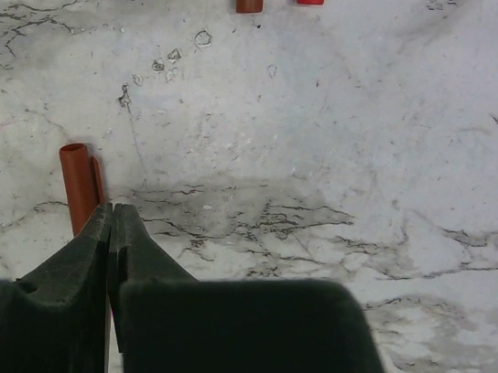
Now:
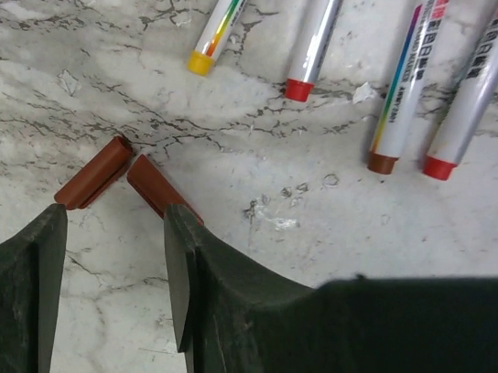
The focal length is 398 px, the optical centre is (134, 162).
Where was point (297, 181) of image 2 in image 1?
[166, 49]
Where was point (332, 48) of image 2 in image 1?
out of view
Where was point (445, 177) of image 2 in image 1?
[321, 1]
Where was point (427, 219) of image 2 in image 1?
[315, 60]
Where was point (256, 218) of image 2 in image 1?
[134, 105]
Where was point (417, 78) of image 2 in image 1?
out of view
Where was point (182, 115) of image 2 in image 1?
[14, 0]
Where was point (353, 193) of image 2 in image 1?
[231, 48]
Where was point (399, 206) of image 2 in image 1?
[283, 51]
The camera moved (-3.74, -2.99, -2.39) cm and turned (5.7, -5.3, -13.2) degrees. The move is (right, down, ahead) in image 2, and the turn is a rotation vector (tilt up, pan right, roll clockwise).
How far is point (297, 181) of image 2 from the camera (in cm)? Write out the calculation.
Same point in image 1: (166, 49)
Lens distortion: small
Without the rotation = (166, 49) rotated by (-5.7, 5.3, 13.2) degrees = (222, 103)
Disparity in y = 103 − 181 = -78 px
Pixels from centre = 103 − 162 = -59 px
Depth = (focal length × move down − pixels from centre × move ahead) ÷ disparity = (398 × (-2.99) − (-59) × (-2.39)) ÷ (-78) = (-1190.02 − 141.01) ÷ (-78) = -1331.03 ÷ (-78) = 17.1 cm
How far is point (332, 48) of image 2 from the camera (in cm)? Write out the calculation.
Same point in image 1: out of view, so can't triangulate
Depth ≈ 15.6 cm
